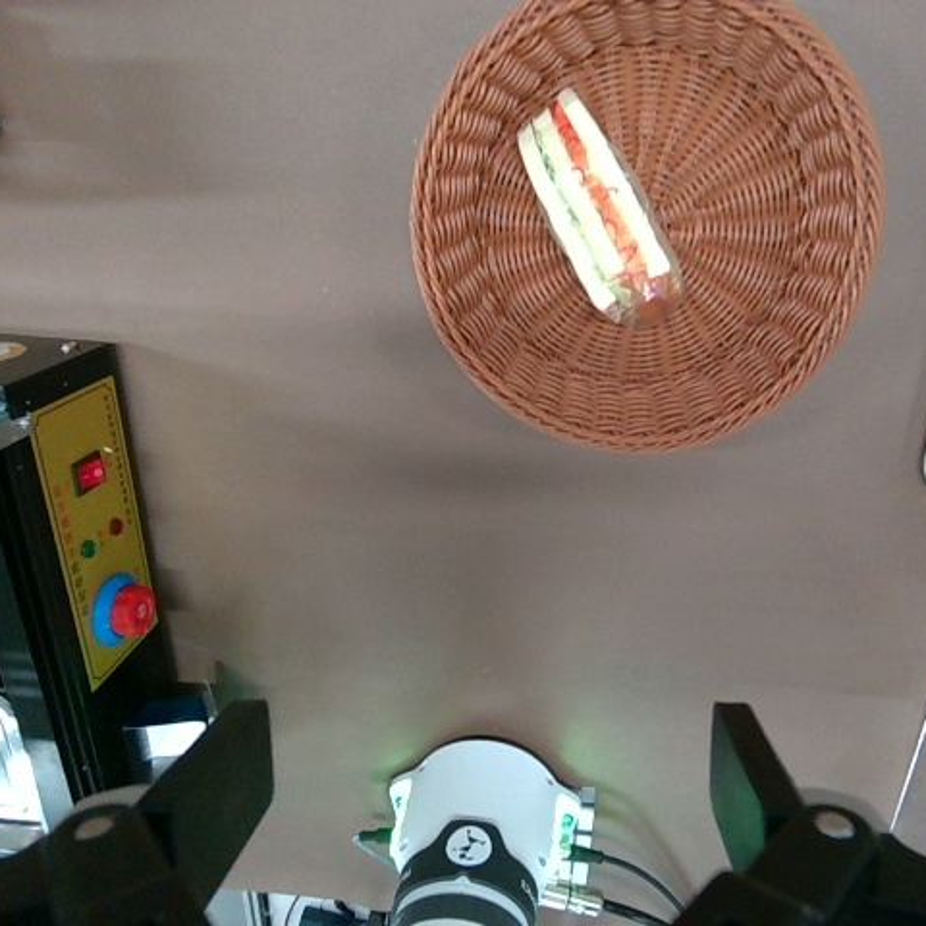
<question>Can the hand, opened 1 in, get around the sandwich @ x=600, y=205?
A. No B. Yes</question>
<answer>A. No</answer>
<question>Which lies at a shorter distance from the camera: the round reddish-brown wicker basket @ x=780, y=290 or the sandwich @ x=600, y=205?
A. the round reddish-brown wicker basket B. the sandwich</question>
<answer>B. the sandwich</answer>
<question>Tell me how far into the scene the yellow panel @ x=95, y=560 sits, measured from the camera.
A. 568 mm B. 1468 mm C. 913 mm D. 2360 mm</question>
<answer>A. 568 mm</answer>
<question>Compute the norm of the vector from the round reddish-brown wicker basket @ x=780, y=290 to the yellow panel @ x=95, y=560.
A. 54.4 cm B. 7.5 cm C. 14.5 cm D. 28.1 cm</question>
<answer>A. 54.4 cm</answer>
